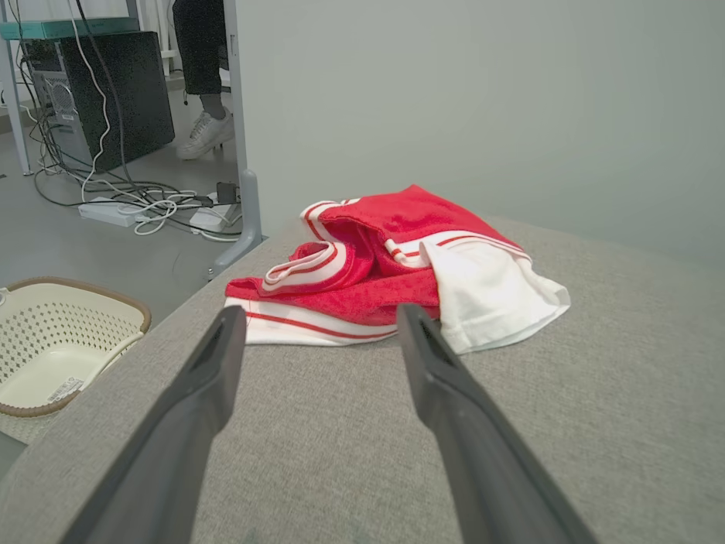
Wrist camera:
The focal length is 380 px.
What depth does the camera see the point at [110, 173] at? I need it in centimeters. I'd say 135.3 centimeters.
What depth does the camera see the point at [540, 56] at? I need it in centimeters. I'd say 55.1 centimeters.
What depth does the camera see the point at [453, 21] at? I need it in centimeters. I'd say 56.1 centimeters.
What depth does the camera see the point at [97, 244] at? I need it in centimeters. I'd say 100.3 centimeters.
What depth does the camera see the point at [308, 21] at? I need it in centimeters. I'd say 62.5 centimeters.
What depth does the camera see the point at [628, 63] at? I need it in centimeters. I'd say 52.2 centimeters.
